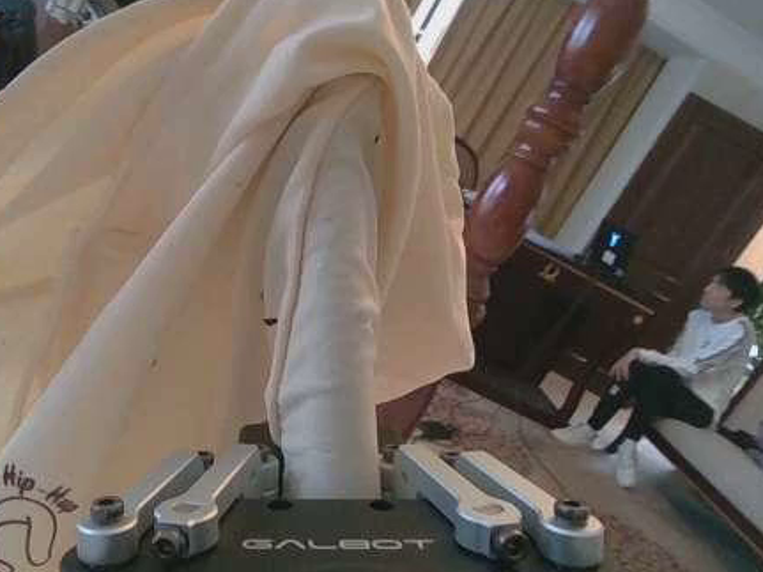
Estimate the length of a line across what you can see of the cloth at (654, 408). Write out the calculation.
True size ~ 46.8 cm
Opposite edges: (614, 447), (682, 382)
Size in the image = sqrt((682 - 614)**2 + (447 - 382)**2) = 94 px
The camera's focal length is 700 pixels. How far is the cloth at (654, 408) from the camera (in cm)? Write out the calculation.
Distance = focal length * true size / size in the image = 700 * 46.8 / 94 = 348.5 cm
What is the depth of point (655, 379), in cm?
346.8
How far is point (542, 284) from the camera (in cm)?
335.8
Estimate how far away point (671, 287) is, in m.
4.575
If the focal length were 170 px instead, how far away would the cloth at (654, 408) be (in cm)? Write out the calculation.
Distance = focal length * true size / size in the image = 170 * 46.8 / 94 = 84.6 cm
